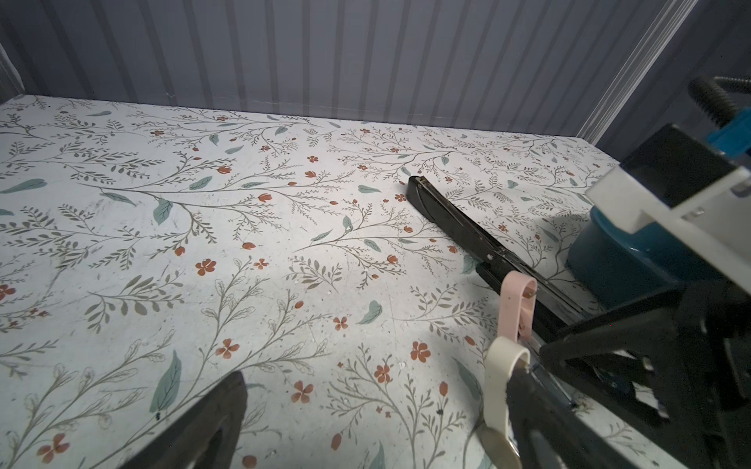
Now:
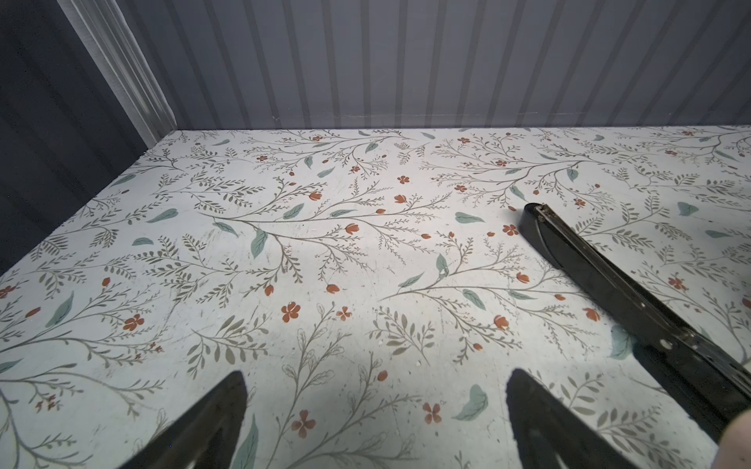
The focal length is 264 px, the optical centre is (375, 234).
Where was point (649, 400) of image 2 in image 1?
[482, 294]
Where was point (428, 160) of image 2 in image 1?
[335, 145]
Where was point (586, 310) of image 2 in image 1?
[449, 247]
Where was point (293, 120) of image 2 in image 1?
[192, 98]
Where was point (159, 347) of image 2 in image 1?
[43, 312]
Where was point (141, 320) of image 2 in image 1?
[11, 290]
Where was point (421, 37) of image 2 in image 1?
[324, 36]
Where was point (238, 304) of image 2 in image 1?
[144, 265]
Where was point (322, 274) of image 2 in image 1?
[237, 234]
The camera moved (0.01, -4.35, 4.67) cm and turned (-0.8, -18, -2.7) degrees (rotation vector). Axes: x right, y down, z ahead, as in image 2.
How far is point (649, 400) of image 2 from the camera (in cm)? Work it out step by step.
In image 1: (482, 294)
Lens distortion: small, but non-square pixels can throw off triangulation
Depth by eye: about 17.6 cm
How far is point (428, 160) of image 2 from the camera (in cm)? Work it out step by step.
In image 1: (335, 145)
Lens distortion: small
With the camera's turn undone = (335, 145) rotated by (0.8, 18, 2.7) degrees = (423, 141)
Parallax in y = 141 - 160 = -19 px
Pixels from centre = 141 - 234 = -93 px
Depth = (focal length * move down - pixels from centre * move ahead) / parallax = (264 * (-4.35) - (-93) * 4.67) / (-19) = (-1148.4 - (-434.31)) / (-19) = -714.09 / (-19) = 37.6 cm
